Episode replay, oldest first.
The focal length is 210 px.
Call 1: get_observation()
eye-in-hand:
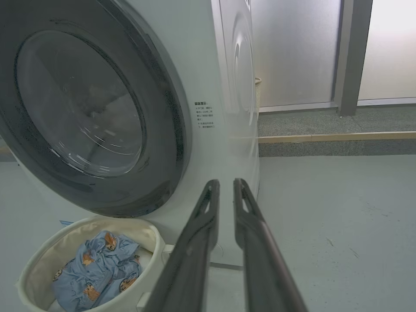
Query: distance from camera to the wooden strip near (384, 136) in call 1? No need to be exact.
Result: 93 cm.
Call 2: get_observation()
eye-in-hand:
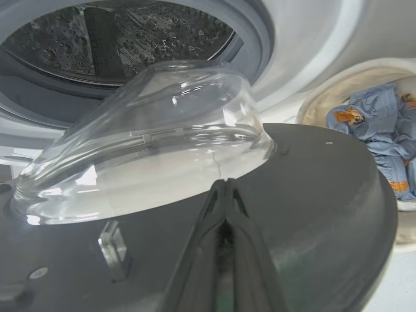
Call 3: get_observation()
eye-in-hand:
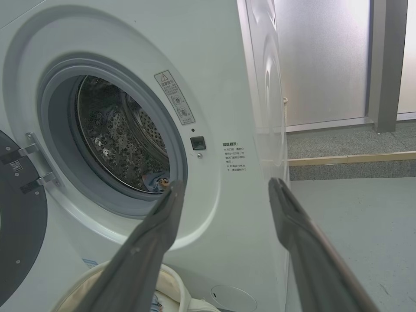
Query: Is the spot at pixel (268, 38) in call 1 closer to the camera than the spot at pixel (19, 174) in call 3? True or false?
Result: False.
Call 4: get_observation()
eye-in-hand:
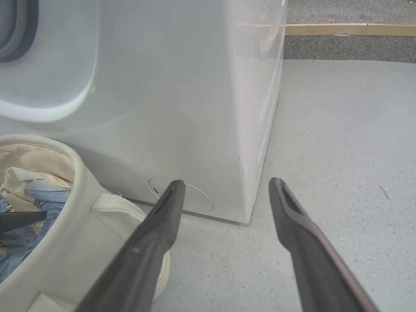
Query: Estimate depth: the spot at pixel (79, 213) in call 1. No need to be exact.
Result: 67 cm.
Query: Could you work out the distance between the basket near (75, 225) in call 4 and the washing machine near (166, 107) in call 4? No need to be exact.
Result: 16 cm.
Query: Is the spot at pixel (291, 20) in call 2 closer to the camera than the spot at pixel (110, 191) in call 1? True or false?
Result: True.
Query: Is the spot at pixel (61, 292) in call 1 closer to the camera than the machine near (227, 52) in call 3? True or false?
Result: False.
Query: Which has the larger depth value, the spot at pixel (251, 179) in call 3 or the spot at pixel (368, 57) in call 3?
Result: The spot at pixel (368, 57) in call 3.
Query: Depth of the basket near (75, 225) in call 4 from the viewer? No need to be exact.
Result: 23 cm.
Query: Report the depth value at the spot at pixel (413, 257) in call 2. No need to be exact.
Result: 40 cm.
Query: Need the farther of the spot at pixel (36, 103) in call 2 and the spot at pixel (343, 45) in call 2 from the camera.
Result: The spot at pixel (36, 103) in call 2.
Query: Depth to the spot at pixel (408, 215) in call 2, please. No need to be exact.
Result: 31 cm.
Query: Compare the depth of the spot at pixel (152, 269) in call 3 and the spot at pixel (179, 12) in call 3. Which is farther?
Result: The spot at pixel (179, 12) in call 3.
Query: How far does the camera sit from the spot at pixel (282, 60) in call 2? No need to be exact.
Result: 24 cm.
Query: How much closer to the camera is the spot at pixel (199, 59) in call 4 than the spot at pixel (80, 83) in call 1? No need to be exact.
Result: 32 cm.
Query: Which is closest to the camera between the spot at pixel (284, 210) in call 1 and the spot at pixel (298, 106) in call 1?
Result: The spot at pixel (284, 210) in call 1.
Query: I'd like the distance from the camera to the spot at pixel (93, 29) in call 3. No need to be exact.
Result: 33 cm.
